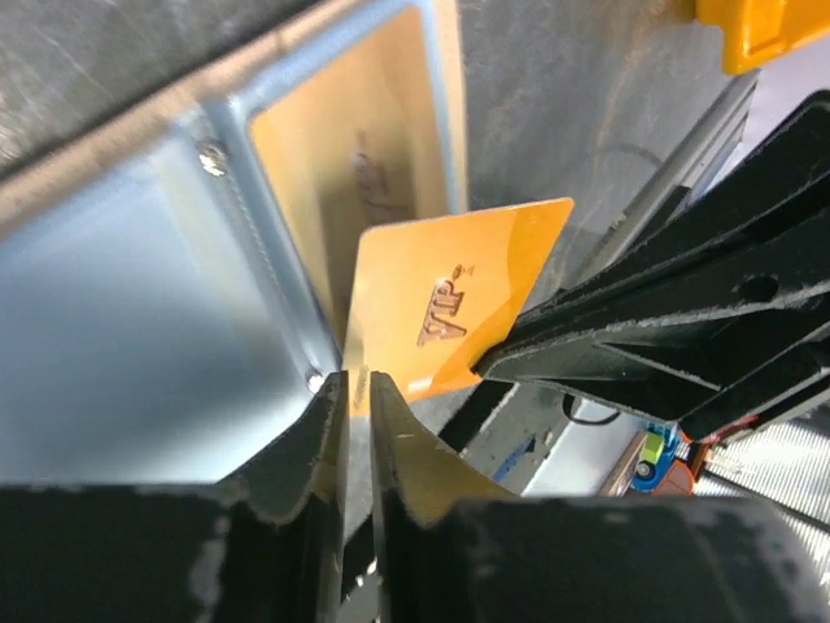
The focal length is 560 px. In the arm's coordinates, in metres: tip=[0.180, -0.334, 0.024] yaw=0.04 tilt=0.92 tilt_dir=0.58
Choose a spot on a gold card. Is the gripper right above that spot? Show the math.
Gold card: at (448, 292)
Going straight down, the gripper lands at: (323, 366)
Offset right in the picture ~ 0.023 m
Offset up in the picture ~ 0.023 m
Picture right, in the arm's axes = (cos(yaw), sin(yaw)) = (cos(0.04), sin(0.04)) = (0.999, 0.040)
Picture up, in the arm's axes = (-sin(yaw), cos(yaw)) = (-0.040, 0.999)
Move = offset right * picture right + offset up * picture up = 0.023 * (0.999, 0.040) + 0.023 * (-0.040, 0.999) = (0.022, 0.024) m
New position = tip + move = (0.180, -0.334) + (0.022, 0.024) = (0.202, -0.310) m
Distance to move = sqrt(0.022**2 + 0.024**2) = 0.033 m
Lined up (within 0.02 m)? 0.033 >= 0.02, so no
